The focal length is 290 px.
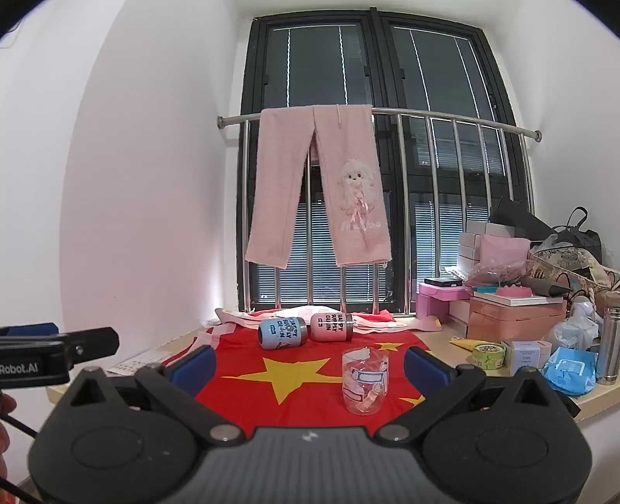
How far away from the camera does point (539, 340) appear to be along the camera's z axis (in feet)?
1.78

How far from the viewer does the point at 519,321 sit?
0.54 meters

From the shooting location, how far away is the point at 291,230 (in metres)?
1.06

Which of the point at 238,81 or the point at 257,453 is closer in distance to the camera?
the point at 257,453

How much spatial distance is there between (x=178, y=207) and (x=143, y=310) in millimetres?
365

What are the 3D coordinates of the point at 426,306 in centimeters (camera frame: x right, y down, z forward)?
(41.8, 9.6, 99.0)

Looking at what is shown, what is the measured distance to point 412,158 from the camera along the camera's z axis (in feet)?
3.70

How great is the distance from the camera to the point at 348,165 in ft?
3.36

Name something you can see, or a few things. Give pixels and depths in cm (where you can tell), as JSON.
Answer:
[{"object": "blue packet", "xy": [568, 370]}, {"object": "red flag cloth", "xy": [271, 392], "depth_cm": 47.7}, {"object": "tape roll", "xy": [489, 356], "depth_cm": 50.7}, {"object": "steel railing", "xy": [446, 116], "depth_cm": 104.5}, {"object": "blue cup", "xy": [283, 333], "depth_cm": 72.6}, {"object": "clear glass cup", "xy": [365, 381]}]

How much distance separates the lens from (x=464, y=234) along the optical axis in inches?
39.86

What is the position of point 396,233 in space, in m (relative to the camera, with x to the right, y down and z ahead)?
(0.350, -0.194, 1.140)

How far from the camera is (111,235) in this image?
538 millimetres

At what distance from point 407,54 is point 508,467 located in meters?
1.77

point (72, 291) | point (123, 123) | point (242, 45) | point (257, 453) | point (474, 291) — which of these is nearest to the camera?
point (257, 453)

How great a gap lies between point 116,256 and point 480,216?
1.34m

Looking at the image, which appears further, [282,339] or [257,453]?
[282,339]

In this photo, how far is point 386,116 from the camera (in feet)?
3.68

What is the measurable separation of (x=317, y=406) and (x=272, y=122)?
108.3cm
